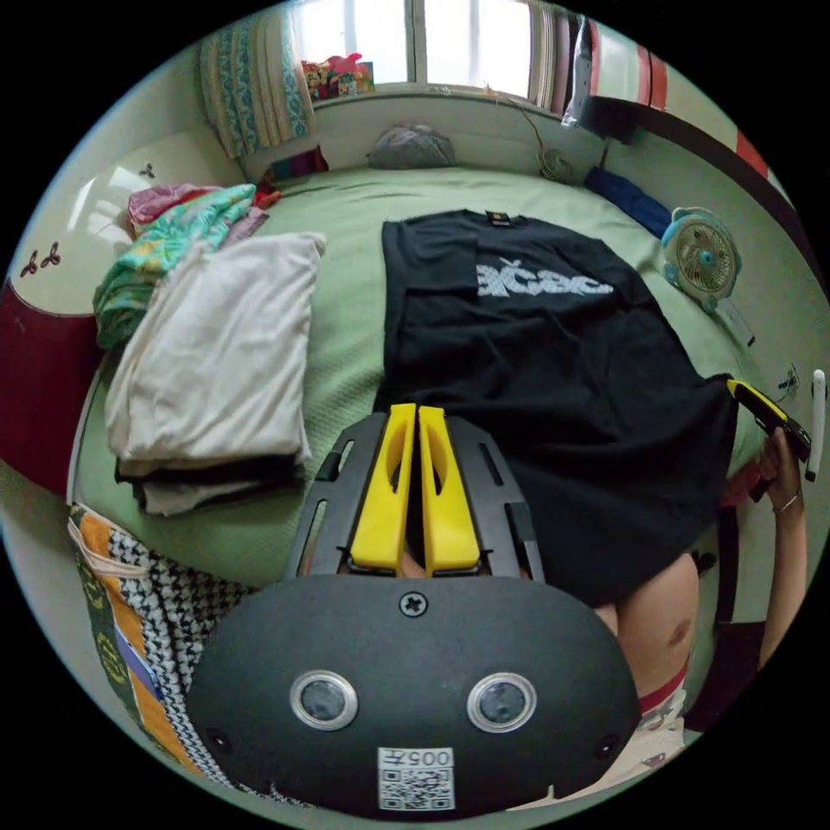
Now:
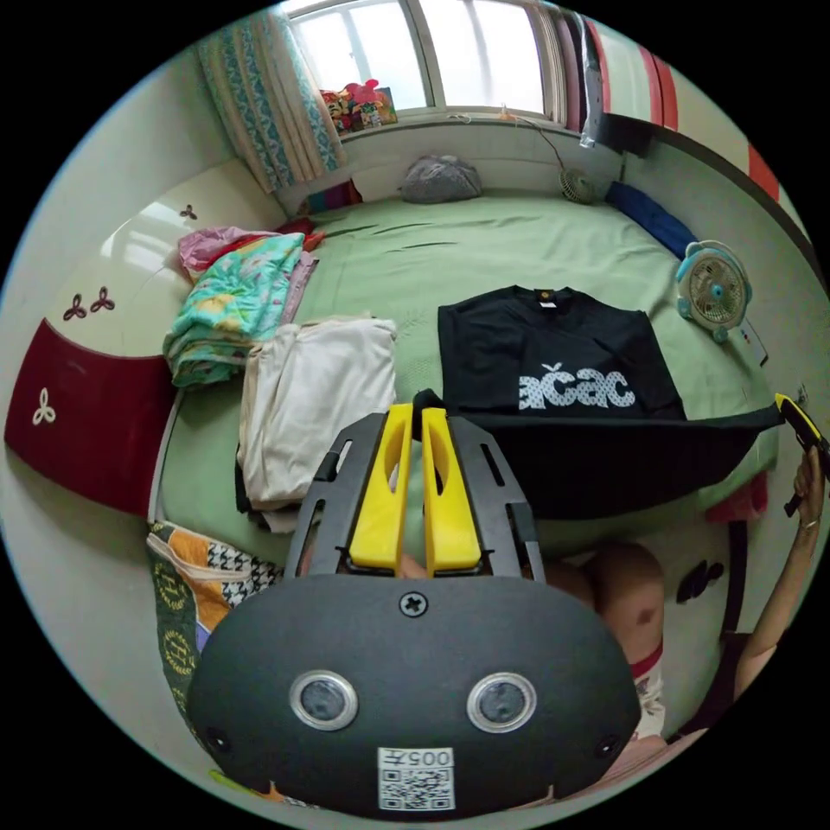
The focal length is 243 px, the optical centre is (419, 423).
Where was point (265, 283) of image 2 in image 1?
[200, 224]
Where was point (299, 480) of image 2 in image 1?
[162, 428]
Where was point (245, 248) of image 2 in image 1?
[193, 201]
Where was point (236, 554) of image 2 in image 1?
[133, 544]
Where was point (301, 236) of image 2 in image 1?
[252, 188]
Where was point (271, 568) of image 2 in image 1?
[172, 566]
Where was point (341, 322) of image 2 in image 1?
[261, 240]
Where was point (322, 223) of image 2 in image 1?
[282, 187]
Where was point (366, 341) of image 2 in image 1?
[282, 251]
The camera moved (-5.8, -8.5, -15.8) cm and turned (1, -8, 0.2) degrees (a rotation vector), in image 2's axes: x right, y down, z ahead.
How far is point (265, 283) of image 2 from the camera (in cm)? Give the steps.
Same point in image 1: (200, 224)
Lens distortion: too large to triangulate
Estimated depth ~ 58.3 cm
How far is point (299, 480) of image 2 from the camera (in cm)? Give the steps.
Same point in image 1: (162, 428)
Lens distortion: too large to triangulate
Estimated depth ~ 37.3 cm
